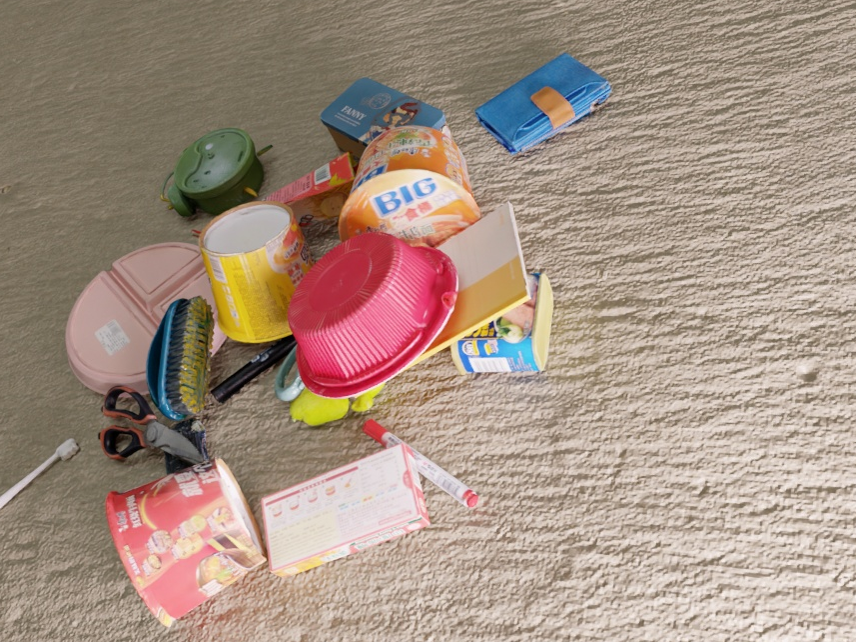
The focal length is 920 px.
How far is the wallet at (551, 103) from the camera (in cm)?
107.4
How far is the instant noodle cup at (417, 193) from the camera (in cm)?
99.1
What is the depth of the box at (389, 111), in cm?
113.5
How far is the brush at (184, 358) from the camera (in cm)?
102.1
